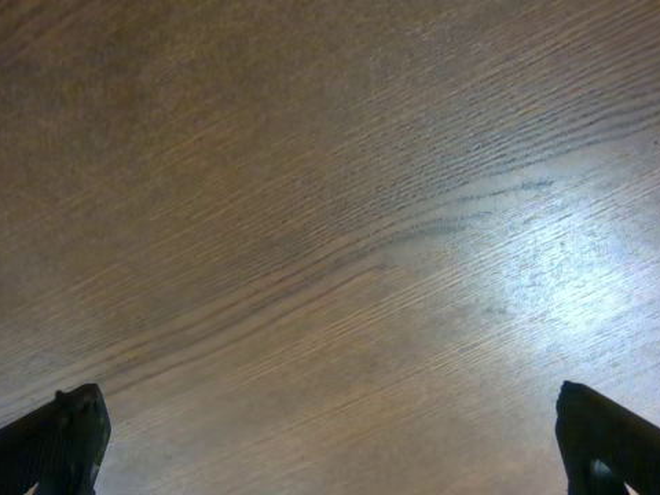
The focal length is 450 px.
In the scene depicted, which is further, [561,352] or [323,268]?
[561,352]

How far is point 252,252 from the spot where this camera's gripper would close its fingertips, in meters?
0.146

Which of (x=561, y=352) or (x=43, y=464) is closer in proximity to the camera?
(x=43, y=464)

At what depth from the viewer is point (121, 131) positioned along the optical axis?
0.204m

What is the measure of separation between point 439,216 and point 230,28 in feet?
0.441

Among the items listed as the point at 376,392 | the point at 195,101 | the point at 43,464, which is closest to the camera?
the point at 43,464

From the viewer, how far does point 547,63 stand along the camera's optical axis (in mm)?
210

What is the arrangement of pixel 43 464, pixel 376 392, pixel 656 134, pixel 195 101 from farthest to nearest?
pixel 376 392 → pixel 656 134 → pixel 195 101 → pixel 43 464

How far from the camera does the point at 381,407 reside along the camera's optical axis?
27.6 centimetres

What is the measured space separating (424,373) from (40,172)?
23.2 cm

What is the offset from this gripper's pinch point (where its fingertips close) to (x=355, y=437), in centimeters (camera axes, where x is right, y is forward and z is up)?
(1.8, 18.9, -8.6)

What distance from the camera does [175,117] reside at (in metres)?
0.204

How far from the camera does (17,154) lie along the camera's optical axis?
20.4 cm

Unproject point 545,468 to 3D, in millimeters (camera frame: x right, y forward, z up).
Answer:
(148, 308, -152)

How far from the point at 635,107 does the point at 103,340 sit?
0.302 m

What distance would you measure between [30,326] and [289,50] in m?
0.198

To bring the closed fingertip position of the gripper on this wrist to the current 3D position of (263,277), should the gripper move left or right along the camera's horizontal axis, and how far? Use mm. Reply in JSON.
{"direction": "left", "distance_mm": 34}

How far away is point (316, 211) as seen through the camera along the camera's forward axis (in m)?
0.226

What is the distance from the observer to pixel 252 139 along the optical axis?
0.211 metres

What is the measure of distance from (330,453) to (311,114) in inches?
8.25

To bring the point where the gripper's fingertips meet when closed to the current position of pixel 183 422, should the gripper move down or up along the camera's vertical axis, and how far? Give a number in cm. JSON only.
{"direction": "down", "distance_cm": 7.2}

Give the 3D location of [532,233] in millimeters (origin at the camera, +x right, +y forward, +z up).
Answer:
(109, 242, 8)

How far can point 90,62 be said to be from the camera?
192 mm

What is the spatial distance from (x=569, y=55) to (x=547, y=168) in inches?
2.10

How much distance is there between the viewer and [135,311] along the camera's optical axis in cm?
23.8

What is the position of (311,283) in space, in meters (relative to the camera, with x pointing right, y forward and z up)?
(-0.010, 0.241, -0.020)

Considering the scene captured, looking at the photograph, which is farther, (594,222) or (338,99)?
(594,222)
